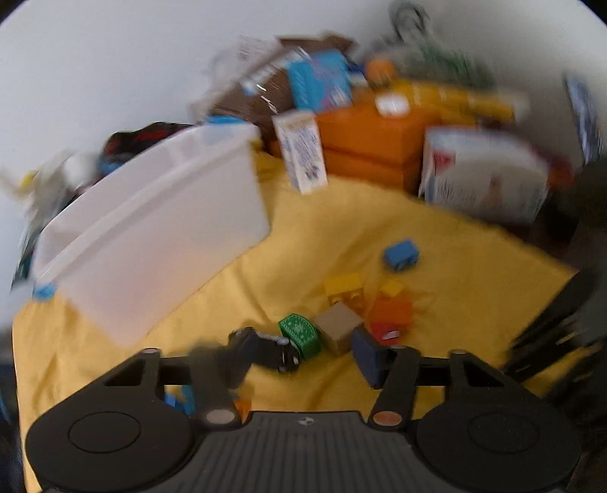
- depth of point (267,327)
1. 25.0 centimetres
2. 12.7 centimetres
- 1
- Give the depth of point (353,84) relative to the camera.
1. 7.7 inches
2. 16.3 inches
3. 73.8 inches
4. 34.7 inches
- 2
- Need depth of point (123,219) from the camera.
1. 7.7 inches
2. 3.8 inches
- 1
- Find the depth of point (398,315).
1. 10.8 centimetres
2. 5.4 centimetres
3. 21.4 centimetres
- 3
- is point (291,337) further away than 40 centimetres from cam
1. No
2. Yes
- 1
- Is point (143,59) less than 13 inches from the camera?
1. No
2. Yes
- 1
